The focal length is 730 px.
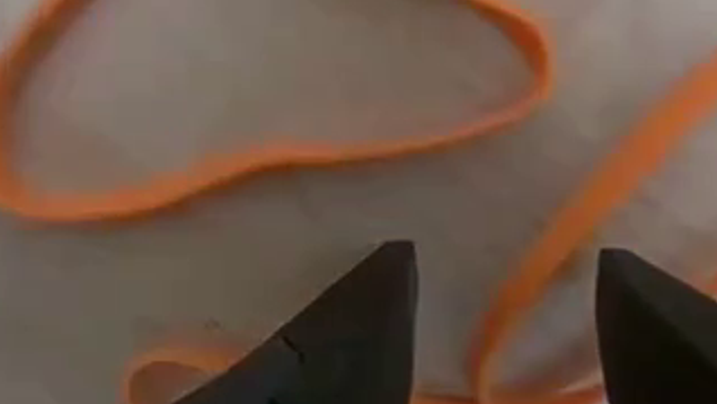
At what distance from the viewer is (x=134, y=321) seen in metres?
0.11

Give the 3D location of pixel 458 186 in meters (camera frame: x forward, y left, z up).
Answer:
(0.104, -0.015, 0.002)

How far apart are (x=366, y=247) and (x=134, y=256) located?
1.27 inches

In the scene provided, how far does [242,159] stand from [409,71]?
2.5cm

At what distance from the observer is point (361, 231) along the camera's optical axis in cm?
10.6

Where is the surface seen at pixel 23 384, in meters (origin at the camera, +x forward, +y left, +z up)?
(0.112, 0.047, -0.026)

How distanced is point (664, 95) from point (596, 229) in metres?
0.02

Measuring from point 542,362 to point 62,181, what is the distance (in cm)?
7.4

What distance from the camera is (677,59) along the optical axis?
99mm

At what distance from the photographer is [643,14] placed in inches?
3.83

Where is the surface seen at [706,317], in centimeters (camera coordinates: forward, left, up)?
(7.8, -3.9, -1.3)

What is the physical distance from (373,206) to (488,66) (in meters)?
0.03

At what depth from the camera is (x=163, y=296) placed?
0.356ft

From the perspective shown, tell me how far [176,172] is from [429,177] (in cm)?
3.4

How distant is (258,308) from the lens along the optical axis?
10.9 cm

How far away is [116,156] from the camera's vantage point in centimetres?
10.1

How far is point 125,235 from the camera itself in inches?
4.15

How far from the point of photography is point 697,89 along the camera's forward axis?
0.10 metres
